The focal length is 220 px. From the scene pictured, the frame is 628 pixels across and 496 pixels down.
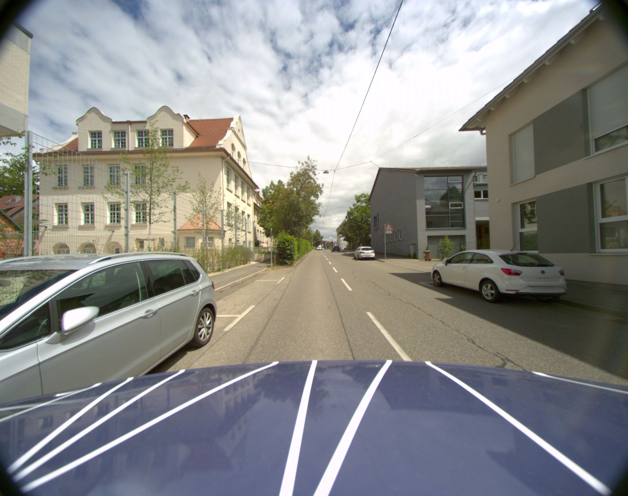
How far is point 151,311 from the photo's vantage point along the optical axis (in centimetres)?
260

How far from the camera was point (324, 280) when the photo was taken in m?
11.7

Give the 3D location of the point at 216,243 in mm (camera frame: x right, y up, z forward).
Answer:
(-9661, 721, 21684)

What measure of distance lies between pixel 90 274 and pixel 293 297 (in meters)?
5.95

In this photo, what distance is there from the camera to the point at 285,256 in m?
17.7

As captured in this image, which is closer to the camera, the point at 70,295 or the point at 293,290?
the point at 70,295

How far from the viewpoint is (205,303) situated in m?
3.82

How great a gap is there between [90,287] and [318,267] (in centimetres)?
1610

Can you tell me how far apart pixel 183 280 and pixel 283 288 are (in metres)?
6.31

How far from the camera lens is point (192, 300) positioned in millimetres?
3496

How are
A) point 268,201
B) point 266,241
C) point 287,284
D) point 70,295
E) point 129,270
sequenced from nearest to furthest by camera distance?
1. point 70,295
2. point 129,270
3. point 287,284
4. point 268,201
5. point 266,241

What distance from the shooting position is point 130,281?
105 inches

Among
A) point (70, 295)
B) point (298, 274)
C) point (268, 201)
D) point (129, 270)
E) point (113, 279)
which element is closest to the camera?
point (70, 295)

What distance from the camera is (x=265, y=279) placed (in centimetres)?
1250

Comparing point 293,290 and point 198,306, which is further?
point 293,290

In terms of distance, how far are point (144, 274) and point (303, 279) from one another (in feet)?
31.6

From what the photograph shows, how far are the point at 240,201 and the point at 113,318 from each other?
27801mm

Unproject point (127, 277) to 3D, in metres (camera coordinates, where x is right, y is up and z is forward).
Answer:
(-2.16, -0.31, 2.53)

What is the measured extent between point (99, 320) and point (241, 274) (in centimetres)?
1151

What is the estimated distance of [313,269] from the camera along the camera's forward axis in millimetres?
16443

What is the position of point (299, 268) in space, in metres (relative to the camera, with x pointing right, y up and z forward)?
(-1.27, -1.43, 17.28)

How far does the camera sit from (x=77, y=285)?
2.05 metres

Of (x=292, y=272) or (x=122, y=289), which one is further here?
(x=292, y=272)
